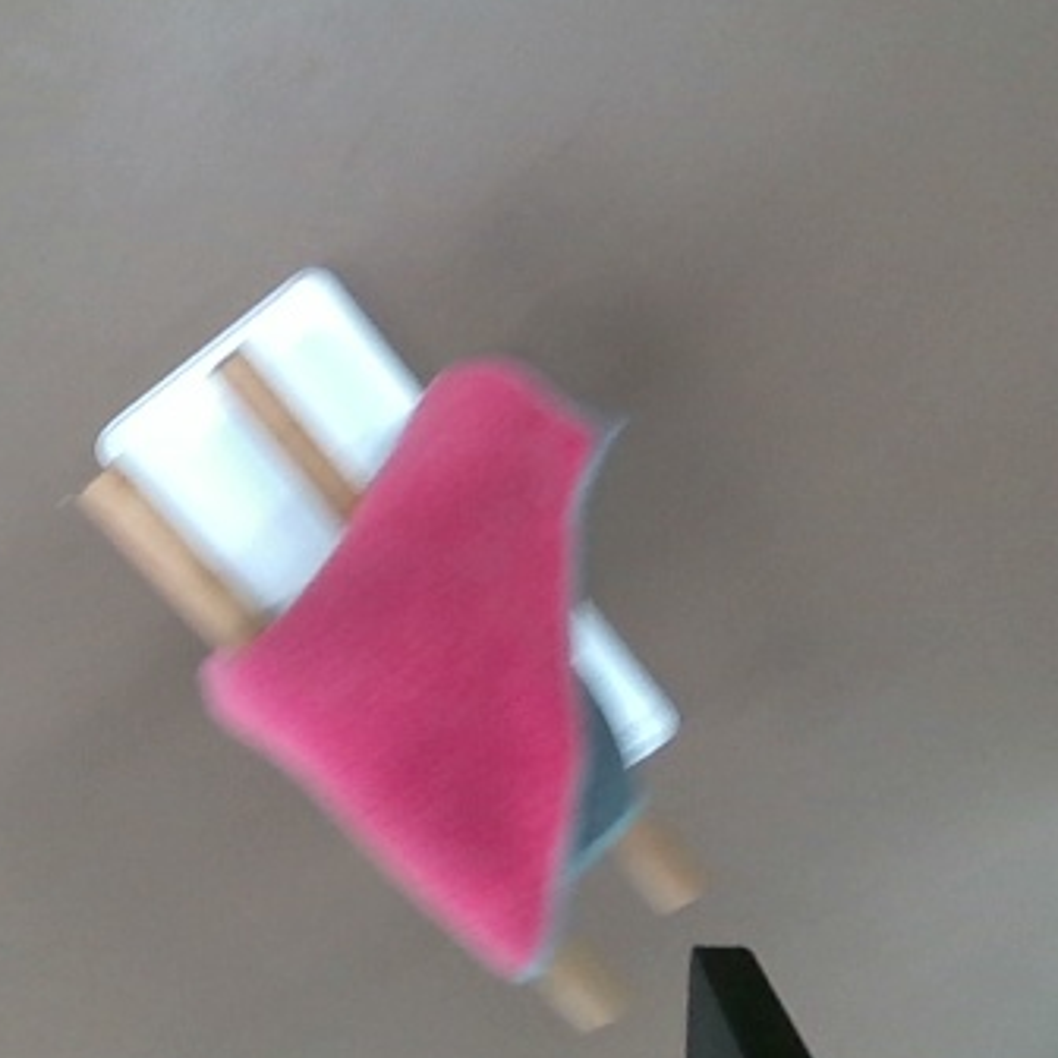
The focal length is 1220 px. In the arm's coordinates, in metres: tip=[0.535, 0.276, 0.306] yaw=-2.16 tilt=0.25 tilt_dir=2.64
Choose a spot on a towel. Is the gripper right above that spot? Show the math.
Towel: at (455, 681)
Going straight down, the gripper lands at: (357, 501)
Error right in the image ~ 0.026 m
Error up in the image ~ -0.038 m
Image right, in the arm's axes = (cos(yaw), sin(yaw)) = (cos(-2.16), sin(-2.16)) = (-0.556, -0.831)
Image up, in the arm's axes = (-sin(yaw), cos(yaw)) = (0.831, -0.556)
Move = error right * image right + error up * image up = 0.026 * (-0.556, -0.831) + (-0.038) * (0.831, -0.556) = (-0.046, 0.000) m
Target = tip + move = (0.535, 0.276) + (-0.046, 0.000) = (0.489, 0.276) m
Length of the move = sqrt((-0.046)**2 + 0.000**2) = 0.046 m
Lined up (within 0.02 m)? 0.046 >= 0.02, so no
